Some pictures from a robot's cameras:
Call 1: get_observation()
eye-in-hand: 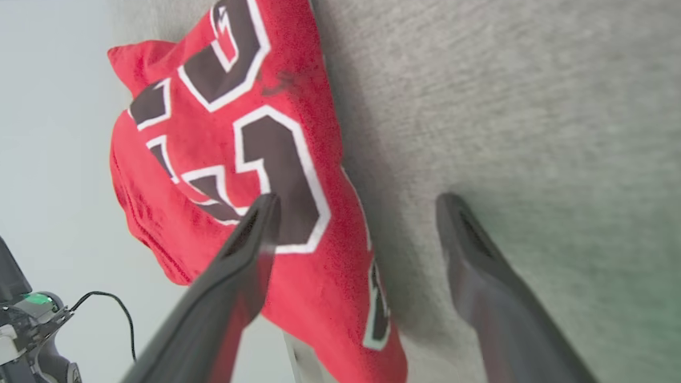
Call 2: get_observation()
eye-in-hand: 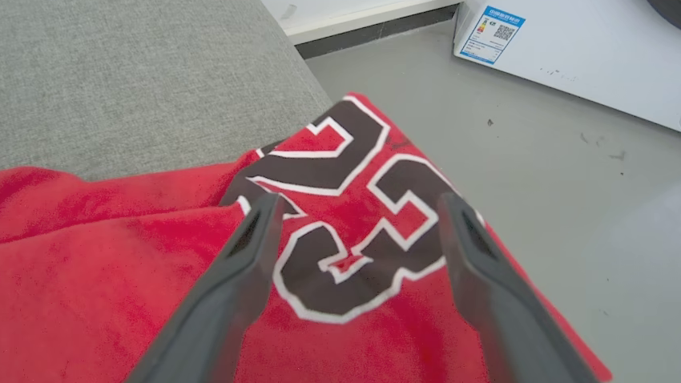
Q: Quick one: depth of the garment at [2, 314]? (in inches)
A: 4.5 inches
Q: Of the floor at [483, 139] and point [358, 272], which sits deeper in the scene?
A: the floor at [483, 139]
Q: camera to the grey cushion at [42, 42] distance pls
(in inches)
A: 7.7 inches
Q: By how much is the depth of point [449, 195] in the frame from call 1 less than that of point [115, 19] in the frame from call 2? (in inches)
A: 4.6 inches
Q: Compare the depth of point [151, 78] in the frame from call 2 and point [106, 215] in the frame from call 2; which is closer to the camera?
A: point [106, 215] in the frame from call 2
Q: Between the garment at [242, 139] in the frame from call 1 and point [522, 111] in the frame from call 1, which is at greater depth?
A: the garment at [242, 139] in the frame from call 1
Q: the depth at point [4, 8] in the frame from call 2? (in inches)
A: 8.0 inches
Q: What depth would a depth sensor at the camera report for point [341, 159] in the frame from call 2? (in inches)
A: 6.1 inches
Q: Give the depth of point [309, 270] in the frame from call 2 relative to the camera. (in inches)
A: 5.1 inches
